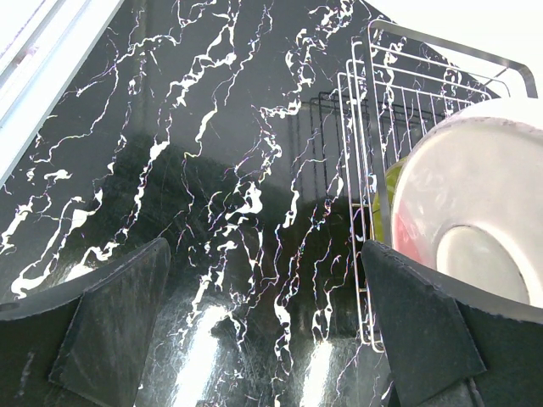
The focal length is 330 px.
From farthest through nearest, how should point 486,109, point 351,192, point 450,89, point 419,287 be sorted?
point 450,89
point 351,192
point 486,109
point 419,287

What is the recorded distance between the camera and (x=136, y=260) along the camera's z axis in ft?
0.37

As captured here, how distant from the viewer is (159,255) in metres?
0.13

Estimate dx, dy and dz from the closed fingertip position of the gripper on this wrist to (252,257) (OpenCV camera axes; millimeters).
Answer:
(-22, 41, 242)

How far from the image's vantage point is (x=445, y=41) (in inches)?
17.10

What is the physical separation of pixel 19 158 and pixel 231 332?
0.28 m

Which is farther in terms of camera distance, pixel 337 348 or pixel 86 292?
pixel 337 348

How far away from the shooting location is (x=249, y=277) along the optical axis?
0.39 metres

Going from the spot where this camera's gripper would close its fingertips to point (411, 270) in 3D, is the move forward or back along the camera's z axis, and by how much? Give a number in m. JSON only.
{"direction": "back", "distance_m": 0.045}

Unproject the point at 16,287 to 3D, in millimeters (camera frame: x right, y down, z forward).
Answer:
(-236, 75, 302)

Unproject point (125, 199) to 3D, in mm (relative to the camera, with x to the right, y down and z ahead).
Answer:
(-157, -7, 352)

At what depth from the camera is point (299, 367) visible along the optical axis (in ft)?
1.26

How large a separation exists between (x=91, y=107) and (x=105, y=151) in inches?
2.05

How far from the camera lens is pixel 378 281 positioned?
5.00 inches

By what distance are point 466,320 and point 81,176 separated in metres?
0.36

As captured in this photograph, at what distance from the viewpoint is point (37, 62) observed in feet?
1.17

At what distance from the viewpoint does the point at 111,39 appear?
38.1 centimetres

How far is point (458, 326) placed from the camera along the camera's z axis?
7.4 centimetres

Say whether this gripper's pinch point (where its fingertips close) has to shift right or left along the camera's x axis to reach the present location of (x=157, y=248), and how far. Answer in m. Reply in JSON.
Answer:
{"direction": "left", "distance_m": 0.044}

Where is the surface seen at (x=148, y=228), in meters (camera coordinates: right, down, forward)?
(-0.134, 0.024, 0.354)

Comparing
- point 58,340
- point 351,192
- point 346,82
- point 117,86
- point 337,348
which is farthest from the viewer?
point 346,82

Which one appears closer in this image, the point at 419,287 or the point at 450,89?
the point at 419,287

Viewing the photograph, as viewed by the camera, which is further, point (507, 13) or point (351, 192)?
point (507, 13)

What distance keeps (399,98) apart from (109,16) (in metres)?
0.43

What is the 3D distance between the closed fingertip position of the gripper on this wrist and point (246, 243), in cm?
24.6

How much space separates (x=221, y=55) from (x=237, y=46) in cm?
3.1
